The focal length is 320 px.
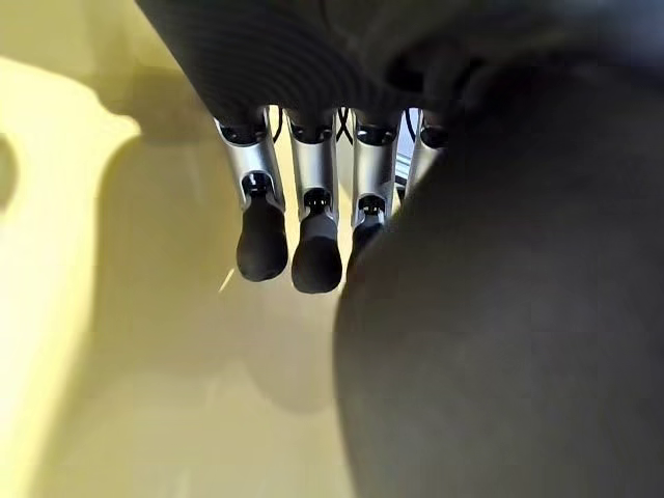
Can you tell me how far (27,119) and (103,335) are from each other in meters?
0.075

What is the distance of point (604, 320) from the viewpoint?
0.130ft

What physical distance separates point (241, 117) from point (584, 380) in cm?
9.5

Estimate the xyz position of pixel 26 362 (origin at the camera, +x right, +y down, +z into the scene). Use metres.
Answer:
(-0.098, 0.030, 0.101)

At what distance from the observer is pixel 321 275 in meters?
0.115

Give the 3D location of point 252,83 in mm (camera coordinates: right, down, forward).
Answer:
(-21, -44, 78)

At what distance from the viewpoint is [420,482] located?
5.2 cm

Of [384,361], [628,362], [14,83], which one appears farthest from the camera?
[14,83]

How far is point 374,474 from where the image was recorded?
0.199 feet

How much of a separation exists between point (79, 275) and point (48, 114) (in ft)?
0.180

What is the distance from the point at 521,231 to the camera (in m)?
0.048

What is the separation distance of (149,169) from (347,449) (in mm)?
129

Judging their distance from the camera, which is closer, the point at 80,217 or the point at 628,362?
the point at 628,362

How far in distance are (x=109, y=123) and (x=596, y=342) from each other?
15.8 cm

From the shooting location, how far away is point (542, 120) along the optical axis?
5.4cm

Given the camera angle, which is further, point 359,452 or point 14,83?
point 14,83

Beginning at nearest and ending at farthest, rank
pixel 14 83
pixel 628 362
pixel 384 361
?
pixel 628 362, pixel 384 361, pixel 14 83

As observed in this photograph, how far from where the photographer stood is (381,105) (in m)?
0.081

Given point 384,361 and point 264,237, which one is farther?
point 264,237

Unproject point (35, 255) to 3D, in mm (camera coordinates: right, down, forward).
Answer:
(-98, -4, 104)

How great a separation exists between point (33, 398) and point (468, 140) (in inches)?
5.66

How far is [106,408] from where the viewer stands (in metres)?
0.117

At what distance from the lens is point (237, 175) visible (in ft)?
0.365
